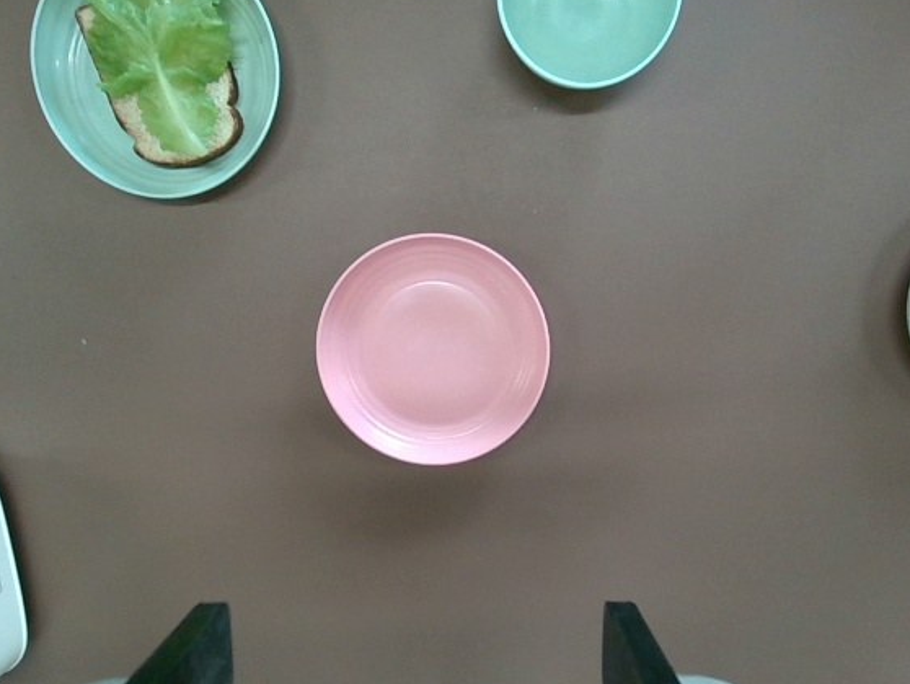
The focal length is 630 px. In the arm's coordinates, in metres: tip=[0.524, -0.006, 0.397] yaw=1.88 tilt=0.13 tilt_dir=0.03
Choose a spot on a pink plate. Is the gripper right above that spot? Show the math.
Pink plate: at (432, 350)
Where the gripper would land: (463, 351)
Gap right in the picture: about -0.026 m
Gap up in the picture: about 0.002 m
Picture right, in the arm's axes = (cos(yaw), sin(yaw)) = (cos(1.88), sin(1.88)) = (-0.304, 0.953)
Picture up, in the arm's axes = (-sin(yaw), cos(yaw)) = (-0.953, -0.304)
Move = gap right * picture right + gap up * picture up = -0.026 * (-0.304, 0.953) + 0.002 * (-0.953, -0.304) = (0.006, -0.025) m
Goal = tip + move = (0.524, -0.006) + (0.006, -0.025) = (0.530, -0.031) m
Distance to move = sqrt(0.006^2 + (-0.025)^2) = 0.026 m
Lined up (within 0.02 m)? 0.026 >= 0.02, so no
